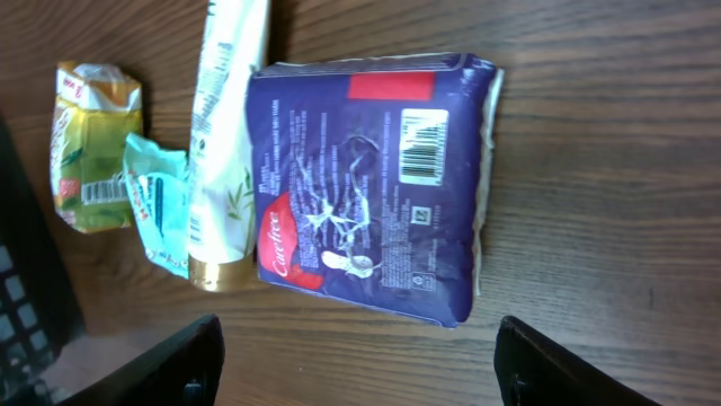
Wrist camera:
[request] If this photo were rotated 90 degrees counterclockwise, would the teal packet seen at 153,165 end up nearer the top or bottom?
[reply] bottom
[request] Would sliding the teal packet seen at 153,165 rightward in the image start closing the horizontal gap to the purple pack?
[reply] yes
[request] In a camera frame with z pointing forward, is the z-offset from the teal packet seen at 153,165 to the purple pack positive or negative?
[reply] negative
